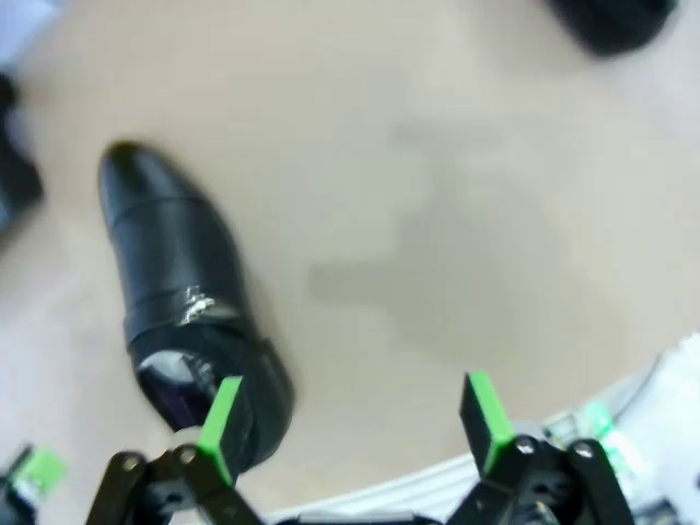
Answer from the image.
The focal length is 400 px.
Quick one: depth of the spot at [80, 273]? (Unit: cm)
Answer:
approx. 32.9 centimetres
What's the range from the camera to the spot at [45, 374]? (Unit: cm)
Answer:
approx. 36.0 centimetres
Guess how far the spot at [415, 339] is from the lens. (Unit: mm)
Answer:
approx. 313 millimetres
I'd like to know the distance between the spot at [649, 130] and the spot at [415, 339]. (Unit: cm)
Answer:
approx. 27.8 centimetres
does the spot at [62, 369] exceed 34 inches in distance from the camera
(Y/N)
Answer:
N
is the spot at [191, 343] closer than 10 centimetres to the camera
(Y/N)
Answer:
N
